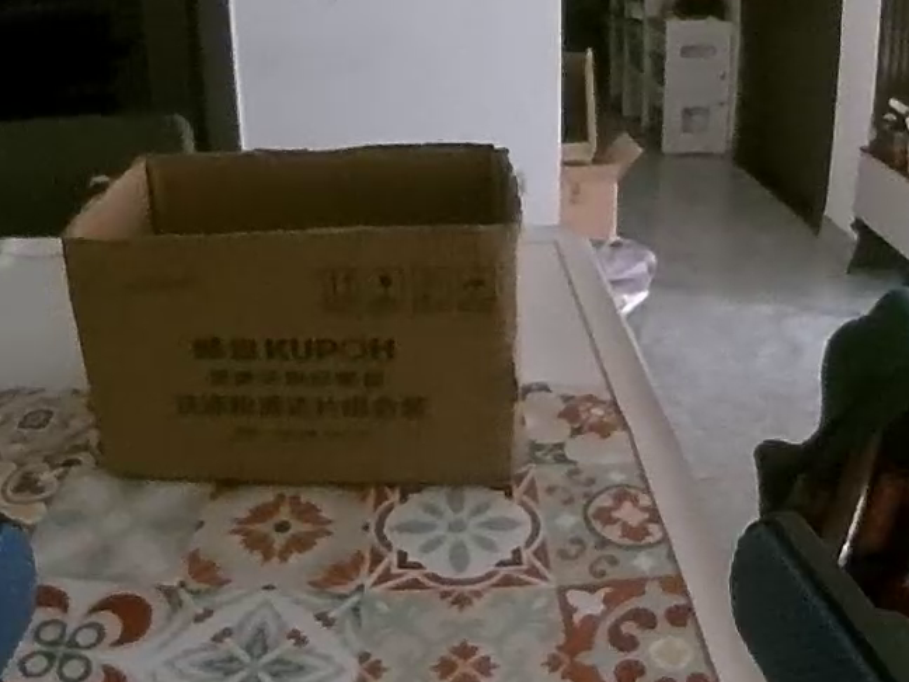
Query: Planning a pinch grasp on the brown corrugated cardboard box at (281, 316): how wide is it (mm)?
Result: 223 mm.
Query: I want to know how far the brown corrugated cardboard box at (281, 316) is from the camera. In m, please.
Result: 0.419 m.
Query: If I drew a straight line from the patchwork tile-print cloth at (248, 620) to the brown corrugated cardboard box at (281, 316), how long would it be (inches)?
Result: 5.8 in.
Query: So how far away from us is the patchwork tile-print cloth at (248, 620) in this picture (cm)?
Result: 37.0 cm.
